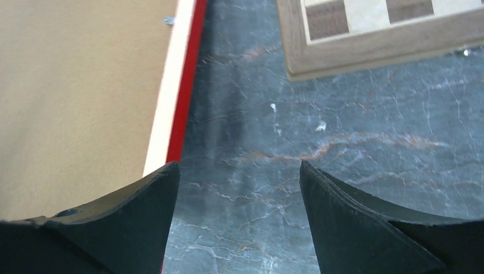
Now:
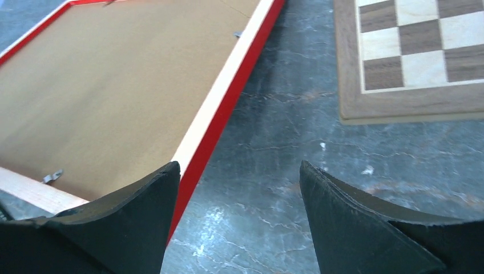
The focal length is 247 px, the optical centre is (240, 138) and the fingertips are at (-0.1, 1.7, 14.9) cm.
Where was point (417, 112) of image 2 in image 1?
[364, 59]
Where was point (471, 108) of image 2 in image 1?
[412, 49]
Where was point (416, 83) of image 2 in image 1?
[360, 27]
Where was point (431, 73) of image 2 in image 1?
[373, 15]
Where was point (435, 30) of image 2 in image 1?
out of view
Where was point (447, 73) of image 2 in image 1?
[388, 14]
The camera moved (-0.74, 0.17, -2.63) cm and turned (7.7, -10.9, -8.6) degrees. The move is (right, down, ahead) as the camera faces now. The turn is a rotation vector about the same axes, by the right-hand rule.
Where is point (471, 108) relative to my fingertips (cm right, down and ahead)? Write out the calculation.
Same point in image 1: (412, 49)
Lens distortion: small
With the camera's turn undone = (412, 49) rotated by (-7.7, 10.9, 8.6) degrees = (497, 107)
Disparity in x = 497 - 471 = 26 px
Pixels from centre = 497 - 240 = 257 px
Depth = (focal length * move right - pixels from centre * move ahead) / disparity = (247 * (-0.74) - 257 * (-2.63)) / 26 = (-182.78 - (-675.91)) / 26 = 493.13 / 26 = 19.0 cm
Right of the camera = (x - centre x) * depth / focal length = (471 - 240) * 19.0 / 247 = 17.8 cm
Down from the camera = (y - centre y) * depth / focal length = (108 - 138) * 19.0 / 247 = -2.3 cm
From the fingertips = (right, down, depth) - fingertips = (17.8, -2.3, 19.0) - (-0.1, 1.7, 14.9) = (17.9, -4.0, 4.1) cm
Between the fingers? no
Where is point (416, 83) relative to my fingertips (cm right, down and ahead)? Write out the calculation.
Same point in image 1: (360, 27)
Lens distortion: small
With the camera's turn undone = (360, 27) rotated by (-7.7, 10.9, 8.6) degrees = (432, 78)
Disparity in x = 432 - 416 = 16 px
Pixels from centre = 432 - 240 = 192 px
Depth = (focal length * move right - pixels from centre * move ahead) / disparity = (247 * (-0.74) - 192 * (-2.63)) / 16 = (-182.78 - (-504.96)) / 16 = 322.18 / 16 = 20.1 cm
Right of the camera = (x - centre x) * depth / focal length = (416 - 240) * 20.1 / 247 = 14.3 cm
Down from the camera = (y - centre y) * depth / focal length = (83 - 138) * 20.1 / 247 = -4.5 cm
From the fingertips = (right, down, depth) - fingertips = (14.3, -4.5, 20.1) - (-0.1, 1.7, 14.9) = (14.4, -6.2, 5.2) cm
Between the fingers? no
